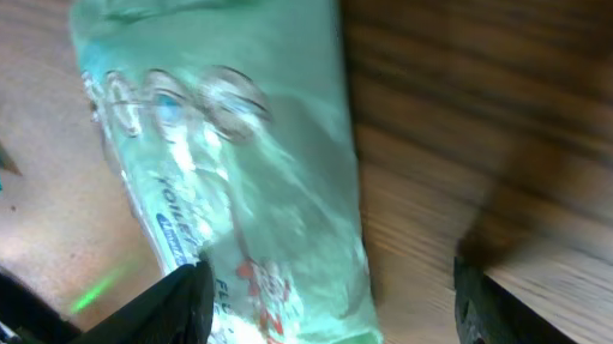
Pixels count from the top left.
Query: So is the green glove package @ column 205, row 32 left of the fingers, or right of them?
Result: Left
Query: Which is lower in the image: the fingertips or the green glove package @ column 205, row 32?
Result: The fingertips
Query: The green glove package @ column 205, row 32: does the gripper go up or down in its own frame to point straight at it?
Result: Up
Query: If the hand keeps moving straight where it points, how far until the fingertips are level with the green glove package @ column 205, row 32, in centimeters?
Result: ~0.6 cm
